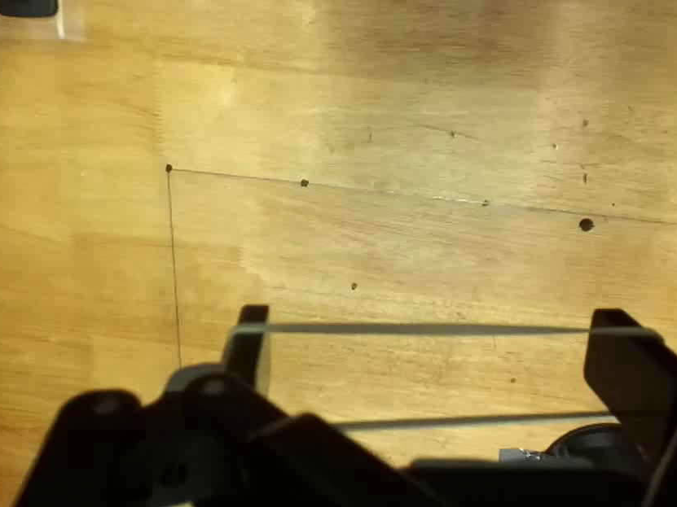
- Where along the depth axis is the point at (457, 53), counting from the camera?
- 376 millimeters
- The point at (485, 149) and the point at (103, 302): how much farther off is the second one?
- 91 millimeters
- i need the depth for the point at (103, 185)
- 445 millimeters
